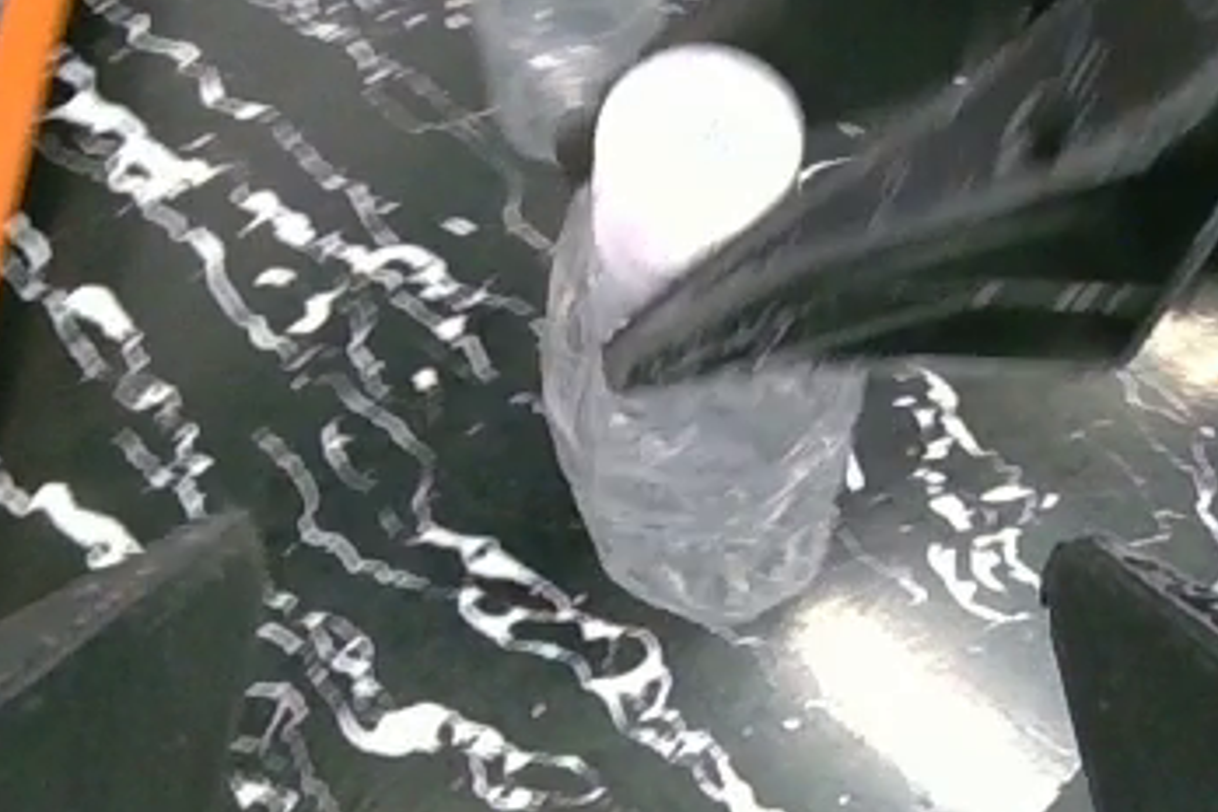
the white cap at (694,148) physical width:
3.3cm
the white cap at (694,148) camera distance:
19.1cm
